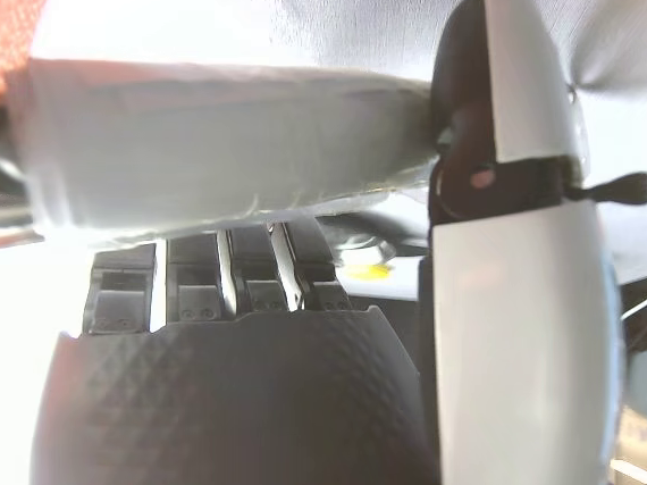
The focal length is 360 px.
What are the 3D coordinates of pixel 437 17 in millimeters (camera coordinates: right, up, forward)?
(44, 86, 140)

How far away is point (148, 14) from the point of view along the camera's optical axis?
156mm

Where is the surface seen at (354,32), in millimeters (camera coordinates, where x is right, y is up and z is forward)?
(13, 87, 153)

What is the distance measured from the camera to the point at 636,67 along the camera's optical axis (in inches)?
5.91

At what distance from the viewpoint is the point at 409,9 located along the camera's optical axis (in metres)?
0.139

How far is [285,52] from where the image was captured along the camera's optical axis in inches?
6.66

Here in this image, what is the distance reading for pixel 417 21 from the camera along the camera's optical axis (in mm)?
143

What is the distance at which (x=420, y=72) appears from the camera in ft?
0.555

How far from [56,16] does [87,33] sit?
13 millimetres

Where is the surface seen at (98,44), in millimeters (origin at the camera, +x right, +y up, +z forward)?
(-108, 95, 173)

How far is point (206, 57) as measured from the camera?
0.175m

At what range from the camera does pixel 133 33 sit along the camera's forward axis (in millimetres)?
166

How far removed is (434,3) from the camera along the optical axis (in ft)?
0.442
